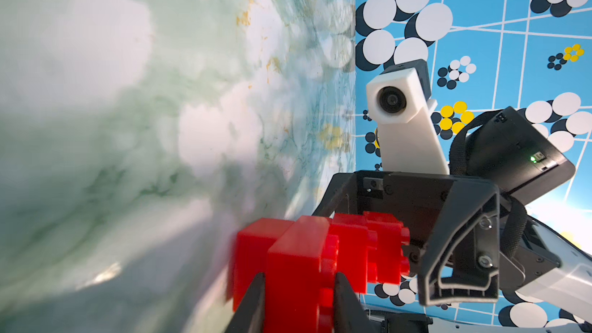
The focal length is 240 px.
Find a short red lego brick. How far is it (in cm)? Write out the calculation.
Pixel: (294, 260)
Edge pixels: (266, 279), (321, 288)
Size in pixels = √((321 − 266)² + (288 − 279)²) = 56 px
True size ≈ 2.0 cm
Distance from the camera = focal length × true size ÷ size in pixels = 240 × 2.0 ÷ 56 = 8.6 cm
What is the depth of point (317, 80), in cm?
25.3
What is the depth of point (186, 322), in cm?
8.5
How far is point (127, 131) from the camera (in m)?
0.06
